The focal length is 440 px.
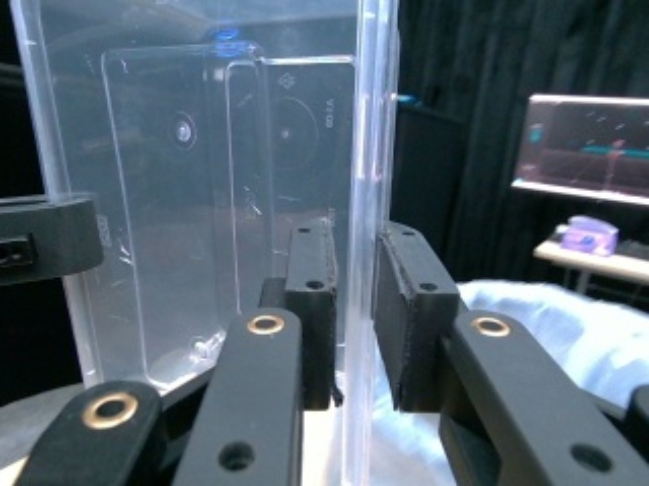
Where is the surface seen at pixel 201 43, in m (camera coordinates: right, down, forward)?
(-0.044, -0.071, 0.155)

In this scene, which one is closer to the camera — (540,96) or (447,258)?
(540,96)

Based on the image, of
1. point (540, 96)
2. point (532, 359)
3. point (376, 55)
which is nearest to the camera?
point (532, 359)

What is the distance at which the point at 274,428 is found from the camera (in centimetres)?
4.9

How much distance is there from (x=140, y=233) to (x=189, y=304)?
3.7cm

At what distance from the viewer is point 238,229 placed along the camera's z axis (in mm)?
175

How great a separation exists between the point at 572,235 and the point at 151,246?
1.519 m

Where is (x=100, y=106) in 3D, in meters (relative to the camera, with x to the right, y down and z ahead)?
(-0.076, -0.046, 0.146)

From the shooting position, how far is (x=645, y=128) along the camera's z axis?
1.543 m

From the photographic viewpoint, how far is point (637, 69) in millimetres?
1760

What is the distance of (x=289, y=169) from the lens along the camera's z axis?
0.546ft

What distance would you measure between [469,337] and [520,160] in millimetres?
1894

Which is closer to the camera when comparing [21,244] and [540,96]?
[21,244]

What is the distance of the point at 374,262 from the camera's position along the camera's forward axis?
0.097m

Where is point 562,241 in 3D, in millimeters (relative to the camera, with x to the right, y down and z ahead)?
(812, -3, 1513)

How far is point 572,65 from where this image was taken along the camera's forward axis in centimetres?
188.9

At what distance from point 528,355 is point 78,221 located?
141 millimetres

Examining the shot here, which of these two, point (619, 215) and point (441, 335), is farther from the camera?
point (619, 215)

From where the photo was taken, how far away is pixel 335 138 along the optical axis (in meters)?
0.161

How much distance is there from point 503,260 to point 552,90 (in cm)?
78.8

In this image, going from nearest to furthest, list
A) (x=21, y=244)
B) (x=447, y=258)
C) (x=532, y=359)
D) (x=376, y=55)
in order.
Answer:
(x=532, y=359) → (x=376, y=55) → (x=21, y=244) → (x=447, y=258)

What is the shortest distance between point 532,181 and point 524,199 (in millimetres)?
307

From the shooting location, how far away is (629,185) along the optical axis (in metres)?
1.583
